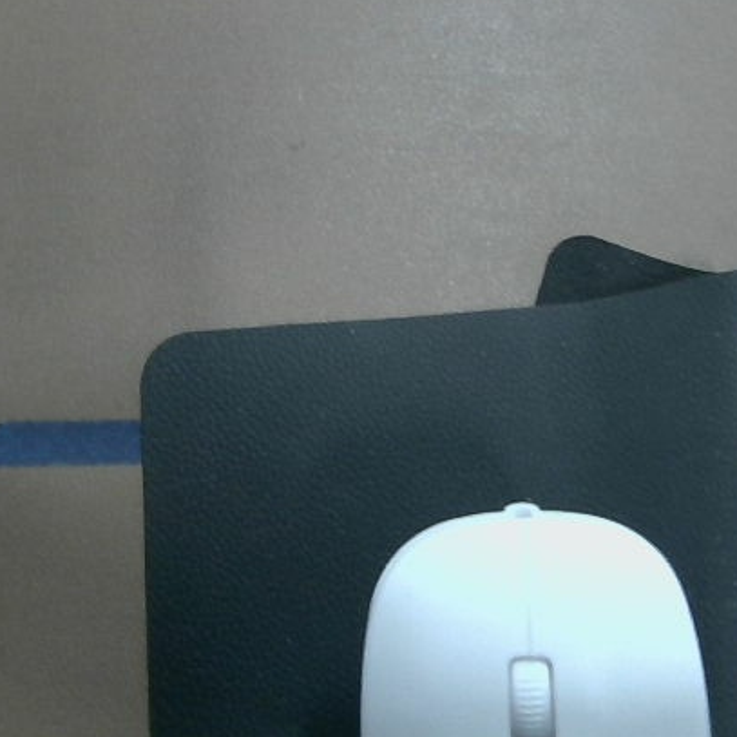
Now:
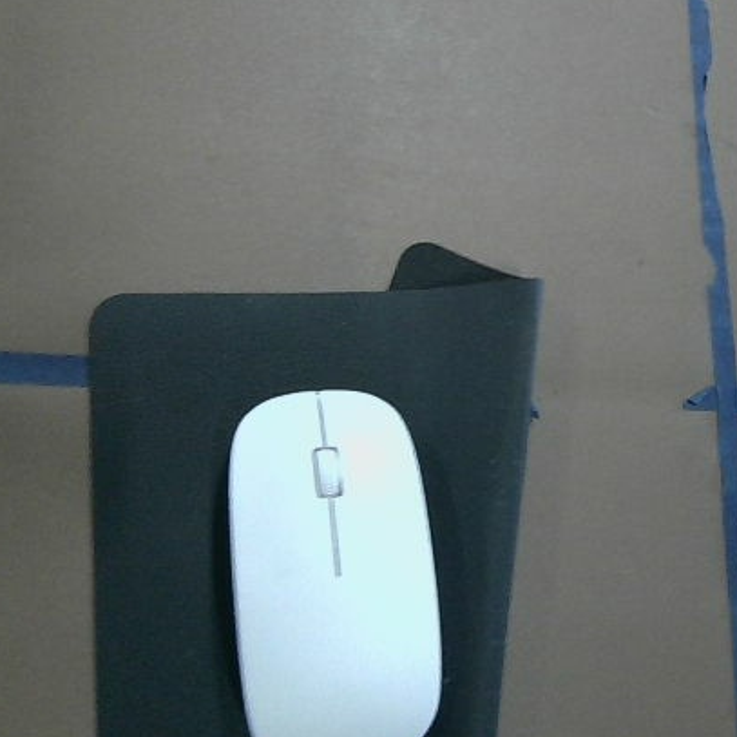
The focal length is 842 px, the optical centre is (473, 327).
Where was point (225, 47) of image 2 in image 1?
[301, 5]
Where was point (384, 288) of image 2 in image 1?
[532, 301]
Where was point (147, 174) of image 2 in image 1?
[209, 172]
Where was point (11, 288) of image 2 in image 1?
[36, 335]
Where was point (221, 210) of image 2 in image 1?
[309, 213]
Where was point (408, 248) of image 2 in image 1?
[558, 246]
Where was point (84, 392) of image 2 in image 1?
[135, 470]
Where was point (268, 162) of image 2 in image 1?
[366, 145]
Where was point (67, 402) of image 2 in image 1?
[114, 487]
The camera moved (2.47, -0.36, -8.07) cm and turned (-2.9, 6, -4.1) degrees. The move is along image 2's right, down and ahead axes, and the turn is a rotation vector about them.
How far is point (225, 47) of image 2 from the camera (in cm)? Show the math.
In image 1: (301, 5)
Lens distortion: small
With the camera's turn undone = (301, 5) rotated by (2.9, -6, 4.1) degrees = (229, -70)
Shift in y = -70 − 47 = -117 px
Pixels from centre = -70 − 327 = -397 px
Depth = (focal length × move down − pixels from centre × move ahead) / shift = (842 × (-0.36) − (-397) × (-8.07)) / (-117) = (-303.12 − 3203.79) / (-117) = -3506.91 / (-117) = 30.0 cm
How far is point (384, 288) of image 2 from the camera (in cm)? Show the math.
In image 1: (532, 301)
Lens distortion: small
With the camera's turn undone = (532, 301) rotated by (2.9, -6, 4.1) degrees = (447, 259)
Shift in x = 447 − 384 = 63 px
Pixels from centre = 447 − 473 = -26 px
Depth = (focal length × move right − pixels from centre × move ahead) / shift = (842 × 2.47 − (-26) × (-8.07)) / 63 = (2079.74 − 209.82) / 63 = 1869.92 / 63 = 29.7 cm
